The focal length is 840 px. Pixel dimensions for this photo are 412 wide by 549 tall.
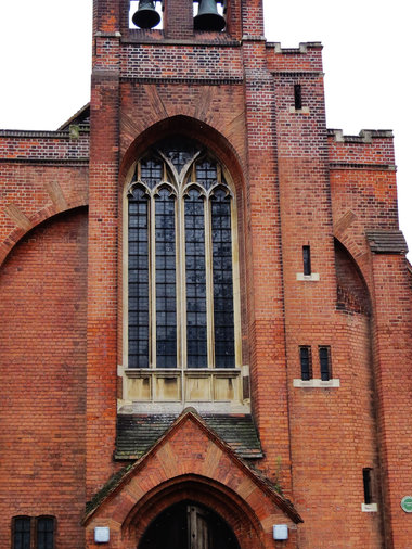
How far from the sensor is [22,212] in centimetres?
1715

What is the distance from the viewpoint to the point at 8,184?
17.3 metres

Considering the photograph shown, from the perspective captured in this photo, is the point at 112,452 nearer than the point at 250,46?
Yes

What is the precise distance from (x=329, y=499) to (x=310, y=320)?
347cm

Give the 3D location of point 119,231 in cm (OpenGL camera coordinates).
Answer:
(-177, 88, -1727)

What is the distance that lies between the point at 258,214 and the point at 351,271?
264 centimetres

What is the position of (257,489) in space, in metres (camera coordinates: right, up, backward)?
(0.90, -3.75, -14.69)

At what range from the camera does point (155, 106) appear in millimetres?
17653

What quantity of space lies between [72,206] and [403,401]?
7804 mm

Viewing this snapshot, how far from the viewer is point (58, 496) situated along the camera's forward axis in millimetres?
15958

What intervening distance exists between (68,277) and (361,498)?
23.8ft

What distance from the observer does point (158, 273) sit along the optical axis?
17.5m

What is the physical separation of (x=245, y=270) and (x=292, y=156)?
263 cm

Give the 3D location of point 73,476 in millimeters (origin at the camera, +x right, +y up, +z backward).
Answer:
(-2562, -3905, -16091)

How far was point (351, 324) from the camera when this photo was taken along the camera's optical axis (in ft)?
57.5

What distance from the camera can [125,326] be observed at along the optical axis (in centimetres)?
1701

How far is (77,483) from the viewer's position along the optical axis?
1605cm

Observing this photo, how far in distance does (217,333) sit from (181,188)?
3190 mm

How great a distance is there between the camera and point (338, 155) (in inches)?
733
